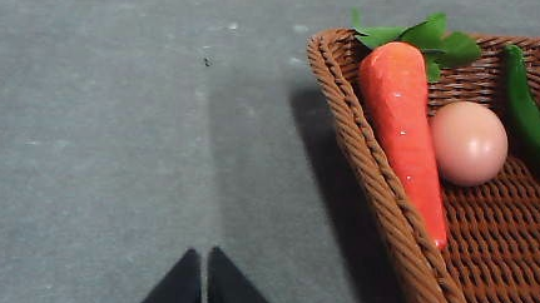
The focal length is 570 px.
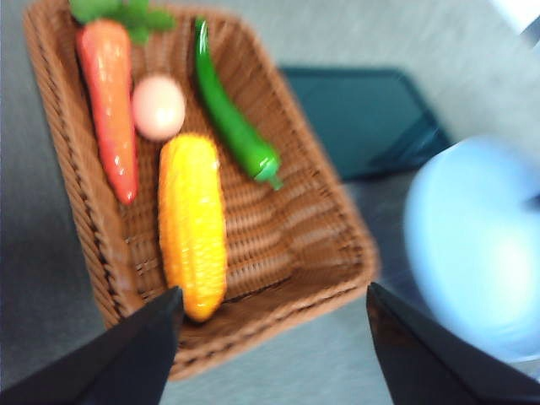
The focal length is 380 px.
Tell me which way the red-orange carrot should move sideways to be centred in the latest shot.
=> Right.
